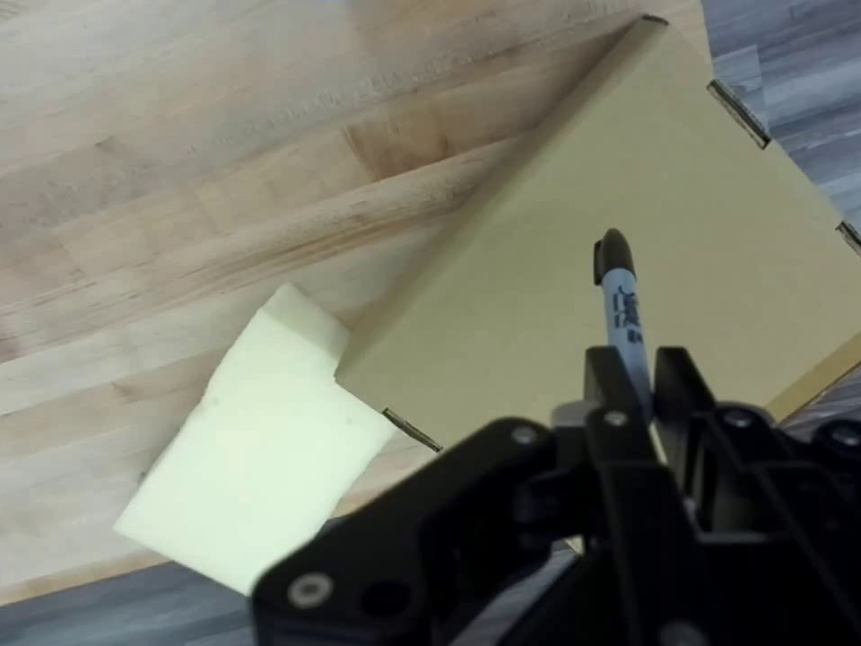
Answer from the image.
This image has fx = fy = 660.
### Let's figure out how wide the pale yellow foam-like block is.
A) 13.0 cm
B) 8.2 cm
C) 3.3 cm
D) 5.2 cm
A)

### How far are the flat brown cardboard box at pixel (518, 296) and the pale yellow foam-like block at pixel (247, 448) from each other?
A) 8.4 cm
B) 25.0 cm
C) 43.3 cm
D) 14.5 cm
B)

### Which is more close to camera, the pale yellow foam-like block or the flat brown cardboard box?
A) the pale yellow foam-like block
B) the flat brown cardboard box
B)

